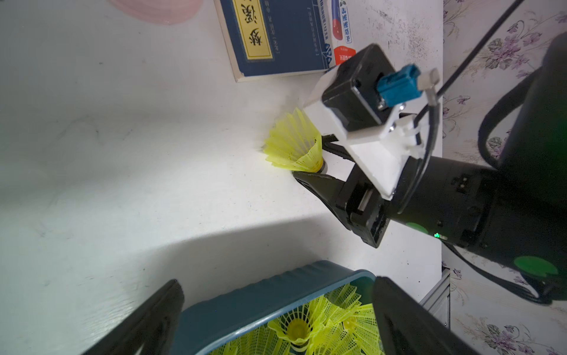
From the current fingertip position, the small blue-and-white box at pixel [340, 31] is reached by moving 7.6 centimeters right, 12.6 centimeters up and 23.4 centimeters forward.
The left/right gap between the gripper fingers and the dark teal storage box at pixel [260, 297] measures 1.7 centimeters left.
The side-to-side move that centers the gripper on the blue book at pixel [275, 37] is 0.4 centimeters left.
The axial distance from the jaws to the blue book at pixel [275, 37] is 17.6 centimeters.
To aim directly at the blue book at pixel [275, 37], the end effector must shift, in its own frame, up.
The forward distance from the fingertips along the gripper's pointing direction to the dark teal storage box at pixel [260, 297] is 4.8 centimeters.
